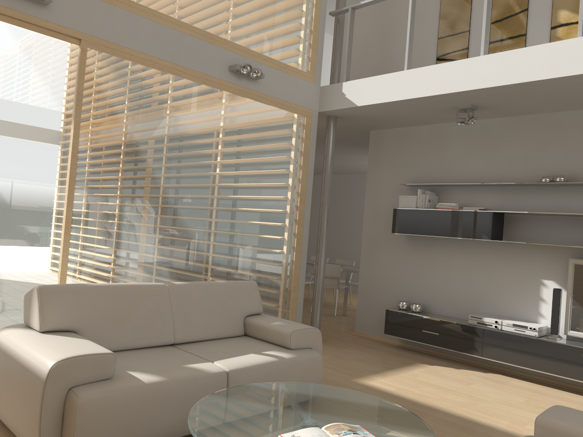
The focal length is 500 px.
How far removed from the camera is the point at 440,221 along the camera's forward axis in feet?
18.3

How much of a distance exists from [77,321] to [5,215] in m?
1.12

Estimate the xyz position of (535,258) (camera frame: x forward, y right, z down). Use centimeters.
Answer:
(514, 249, 40)

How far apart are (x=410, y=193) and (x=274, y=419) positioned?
14.0 ft

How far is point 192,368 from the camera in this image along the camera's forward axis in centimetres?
303

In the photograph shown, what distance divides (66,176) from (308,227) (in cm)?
278

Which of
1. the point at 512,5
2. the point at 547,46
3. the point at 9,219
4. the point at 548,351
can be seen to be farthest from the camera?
the point at 512,5

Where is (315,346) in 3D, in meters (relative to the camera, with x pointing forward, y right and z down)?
(3.87, 0.19, 0.98)

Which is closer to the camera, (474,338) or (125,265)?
(125,265)

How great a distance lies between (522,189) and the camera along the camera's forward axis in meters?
5.28

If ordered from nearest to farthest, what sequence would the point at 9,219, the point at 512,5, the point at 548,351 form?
1. the point at 9,219
2. the point at 548,351
3. the point at 512,5

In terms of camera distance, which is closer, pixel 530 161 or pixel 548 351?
pixel 548 351

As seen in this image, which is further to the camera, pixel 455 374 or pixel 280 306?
pixel 280 306

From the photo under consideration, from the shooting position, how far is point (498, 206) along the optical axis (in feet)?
17.9

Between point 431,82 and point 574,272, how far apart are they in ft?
7.45

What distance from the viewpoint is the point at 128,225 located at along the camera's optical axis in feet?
14.0

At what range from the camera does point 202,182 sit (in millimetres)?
4790

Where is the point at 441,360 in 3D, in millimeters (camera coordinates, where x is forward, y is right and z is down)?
(5557, 1651, 1563)

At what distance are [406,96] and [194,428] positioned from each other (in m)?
3.88

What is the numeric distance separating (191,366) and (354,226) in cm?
875

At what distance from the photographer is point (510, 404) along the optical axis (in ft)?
13.8

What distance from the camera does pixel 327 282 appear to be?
8087mm

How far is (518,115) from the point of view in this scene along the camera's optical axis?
5334 mm
